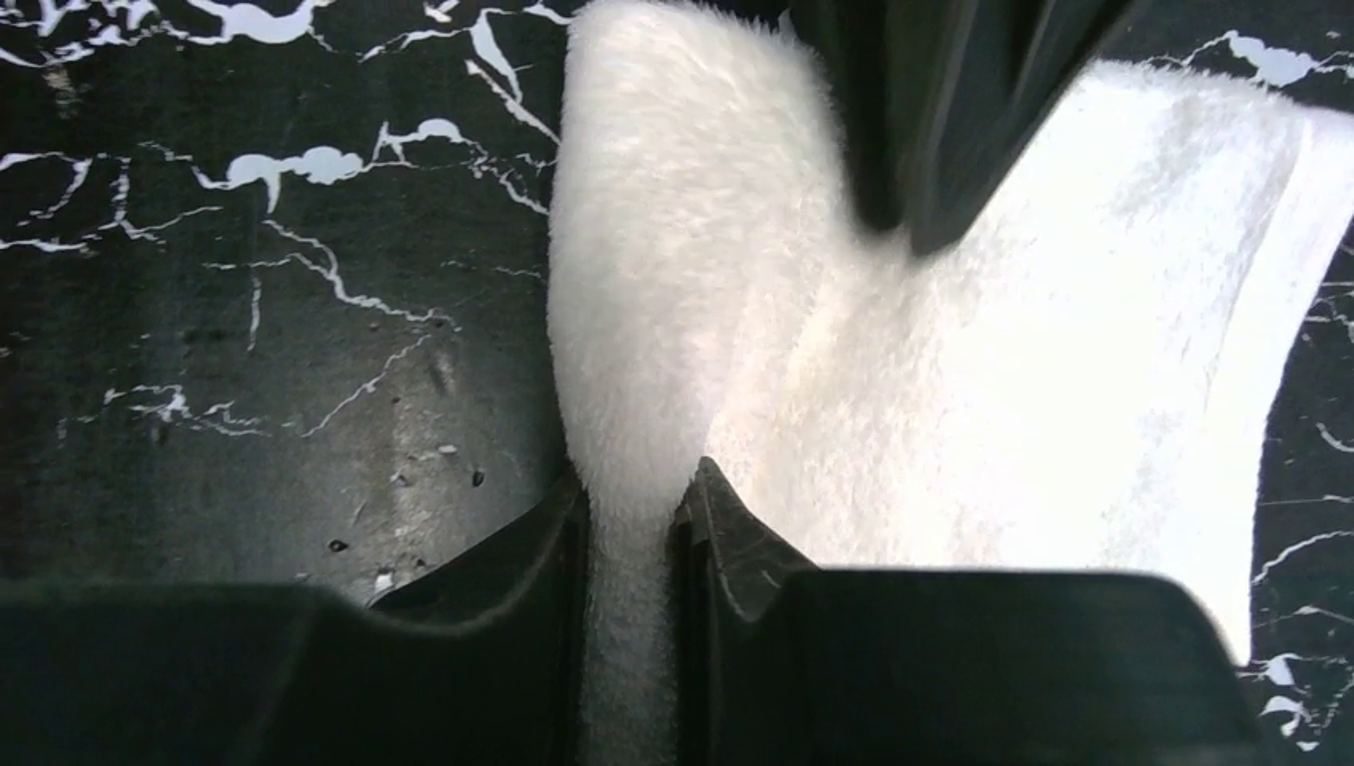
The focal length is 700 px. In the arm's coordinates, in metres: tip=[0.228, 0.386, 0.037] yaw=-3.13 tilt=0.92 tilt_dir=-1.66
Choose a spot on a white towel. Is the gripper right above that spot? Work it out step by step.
White towel: pixel (984, 406)
Going straight down, the gripper lands at: (639, 469)
Error right in the picture ~ 0.082 m
Error up in the picture ~ 0.014 m
Picture right, in the arm's axes = (cos(yaw), sin(yaw)) = (cos(-3.13), sin(-3.13)) = (-1.000, -0.012)
Picture up, in the arm's axes = (-sin(yaw), cos(yaw)) = (0.012, -1.000)
Move = error right * picture right + error up * picture up = 0.082 * (-1.000, -0.012) + 0.014 * (0.012, -1.000) = (-0.082, -0.015) m
Goal = tip + move = (0.228, 0.386) + (-0.082, -0.015) = (0.146, 0.371) m
Length of the move = sqrt((-0.082)**2 + (-0.015)**2) = 0.083 m
Lined up (within 0.02 m)? 0.083 >= 0.02, so no
